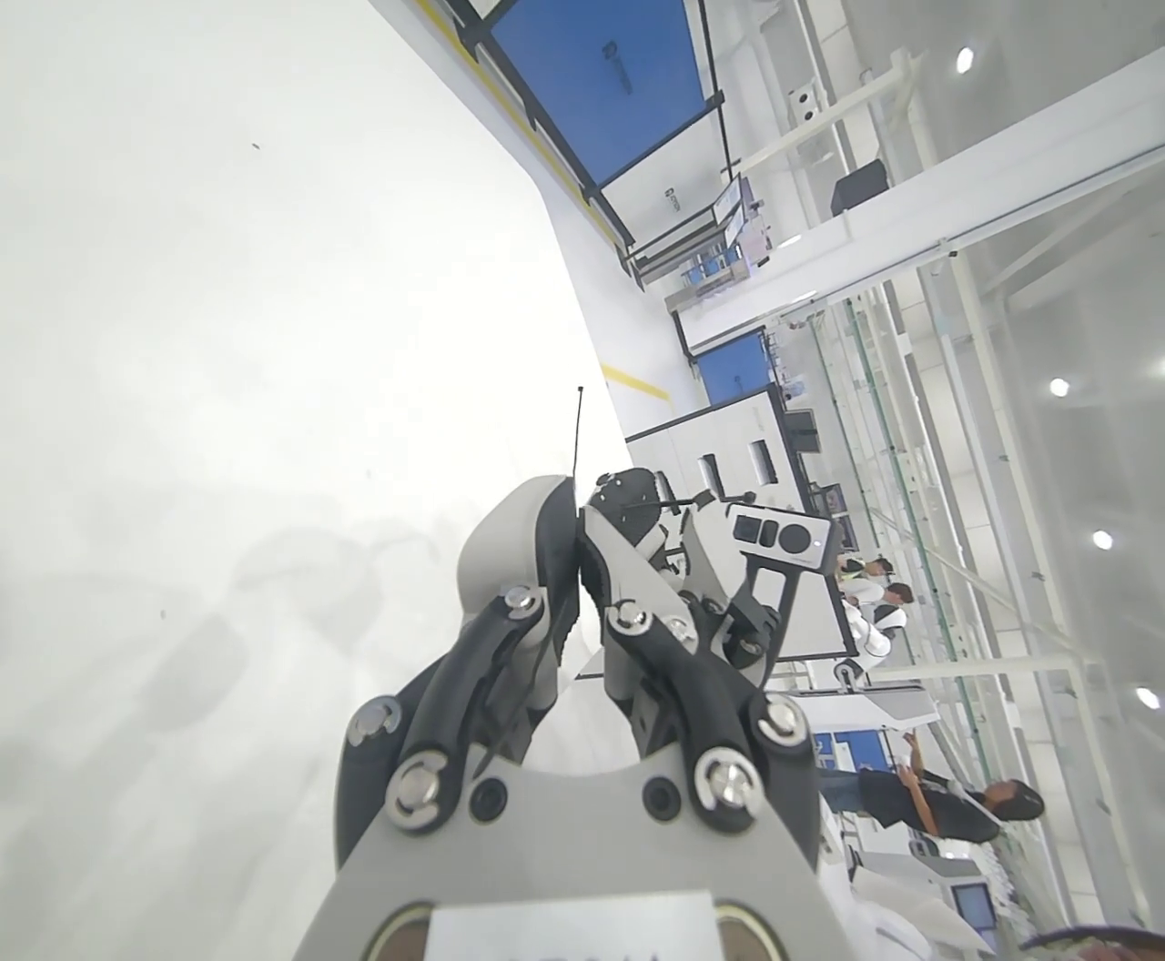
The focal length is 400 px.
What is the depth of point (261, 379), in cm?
17.9
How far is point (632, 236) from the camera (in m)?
2.80
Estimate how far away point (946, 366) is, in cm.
316.9
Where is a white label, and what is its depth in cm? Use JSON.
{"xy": [644, 925], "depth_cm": 4.7}
